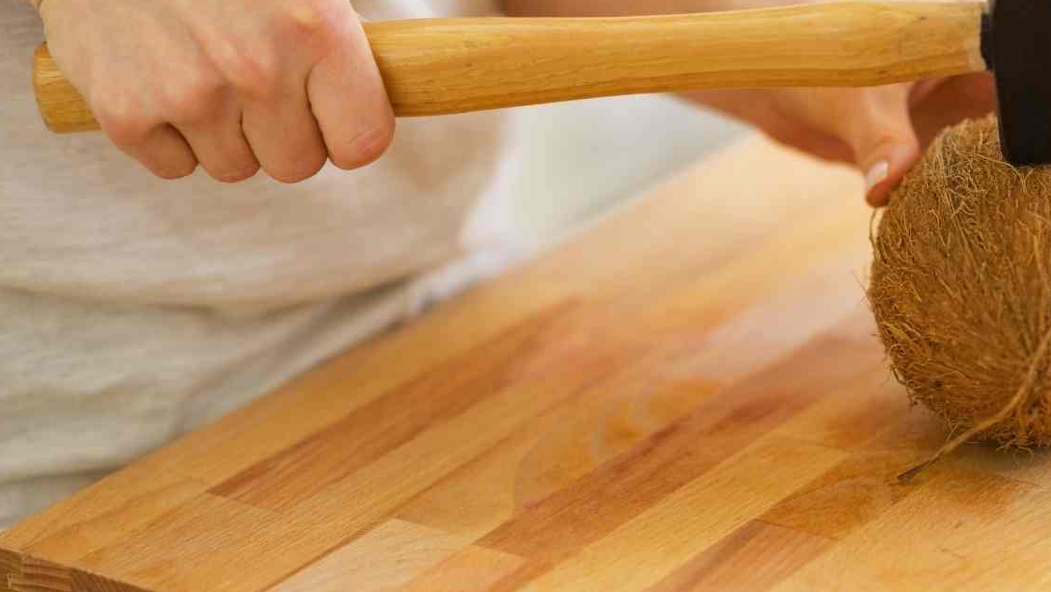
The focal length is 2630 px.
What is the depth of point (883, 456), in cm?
85.7
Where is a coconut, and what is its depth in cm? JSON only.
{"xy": [1030, 286], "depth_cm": 79.9}
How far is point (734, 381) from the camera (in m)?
0.92
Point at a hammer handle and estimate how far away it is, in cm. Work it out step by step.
Position in the image: (635, 53)
Endpoints: (41, 92), (974, 38)
Apparent size = sqrt((974 - 41)^2 + (92 - 38)^2) = 935 px
Physical size: about 28.7 cm
Depth = focal length * physical size / apparent size = 2630 * 28.7 / 935 = 80.7 cm
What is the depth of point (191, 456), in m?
0.89
